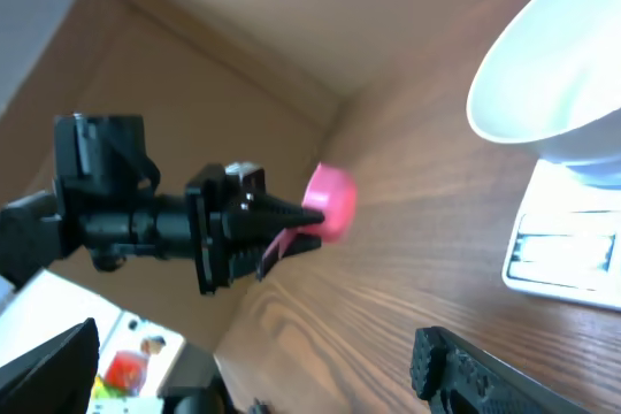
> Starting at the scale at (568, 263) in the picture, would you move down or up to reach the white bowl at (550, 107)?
up
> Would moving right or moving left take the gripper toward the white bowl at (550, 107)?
right
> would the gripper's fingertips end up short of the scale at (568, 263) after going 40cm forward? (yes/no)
no
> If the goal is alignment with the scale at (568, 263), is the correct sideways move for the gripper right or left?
right
